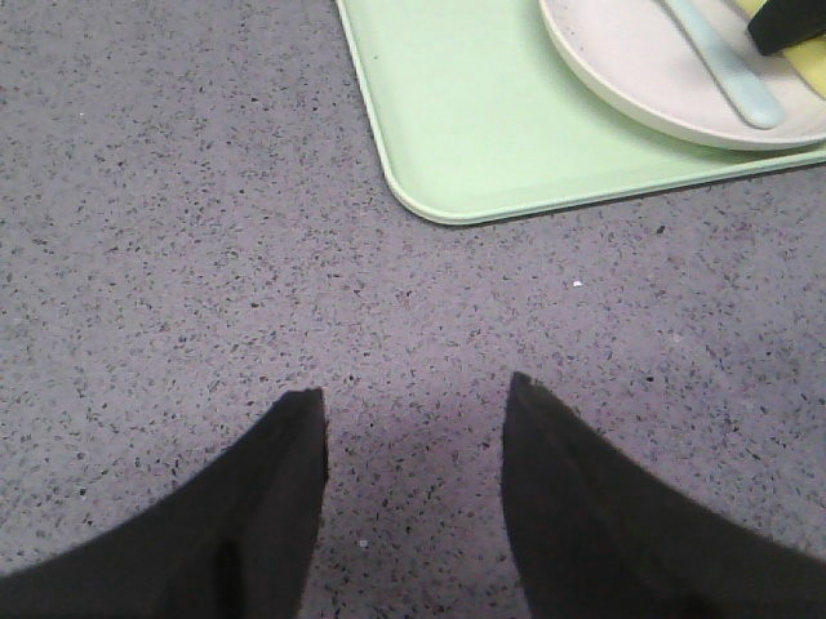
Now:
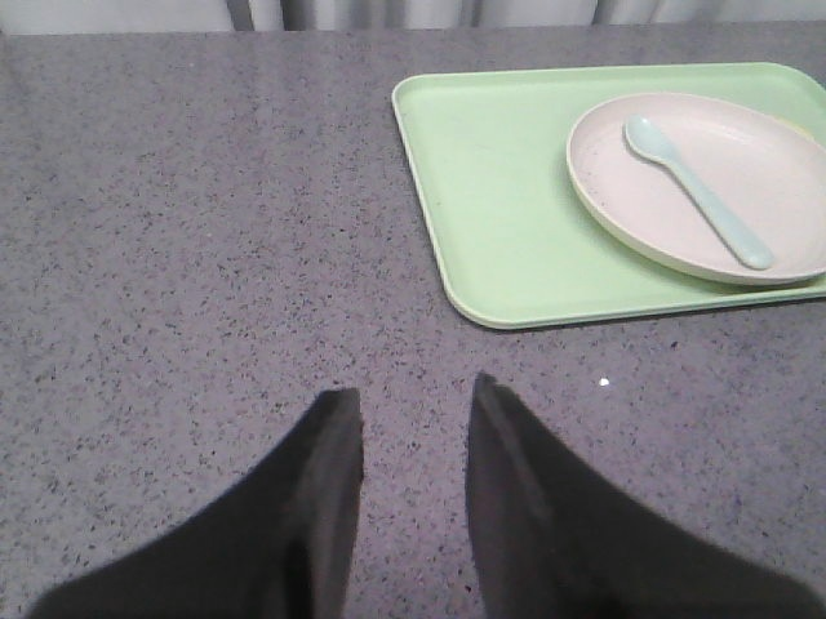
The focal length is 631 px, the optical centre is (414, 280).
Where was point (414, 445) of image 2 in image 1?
[352, 379]
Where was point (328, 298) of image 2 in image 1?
[240, 194]
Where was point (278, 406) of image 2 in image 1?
[182, 341]
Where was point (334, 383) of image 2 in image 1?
[253, 307]
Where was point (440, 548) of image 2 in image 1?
[386, 503]
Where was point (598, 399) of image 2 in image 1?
[569, 305]
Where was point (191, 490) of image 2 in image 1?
[80, 456]
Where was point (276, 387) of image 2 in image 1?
[179, 316]
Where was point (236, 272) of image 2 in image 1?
[120, 164]
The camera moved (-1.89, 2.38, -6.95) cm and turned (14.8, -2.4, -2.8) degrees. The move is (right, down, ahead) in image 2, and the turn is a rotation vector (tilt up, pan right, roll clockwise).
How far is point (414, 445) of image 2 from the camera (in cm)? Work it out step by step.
In image 1: (352, 379)
Lens distortion: small
Corrected for the turn = (352, 379) rotated by (-14.8, 2.4, 2.8) degrees = (366, 554)
Disparity in y = 554 - 445 = 109 px
Pixels from centre = 554 - 280 = 274 px
Depth = (focal length × move down - pixels from centre × move ahead) / disparity = (631 × 2.38 - 274 × (-6.95)) / 109 = (1501.78 - (-1904.3)) / 109 = 3406.08 / 109 = 31.2 cm
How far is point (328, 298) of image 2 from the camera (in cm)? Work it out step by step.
In image 1: (240, 194)
Lens distortion: small
Corrected for the turn = (240, 194) rotated by (-14.8, 2.4, 2.8) degrees = (269, 350)
Disparity in x = 269 - 328 = -59 px
Pixels from centre = 269 - 414 = -145 px
Depth = (focal length × move right - pixels from centre × move ahead) / disparity = (631 × (-1.89) - (-145) × (-6.95)) / (-59) = (-1192.59 - 1007.75) / (-59) = -2200.34 / (-59) = 37.3 cm
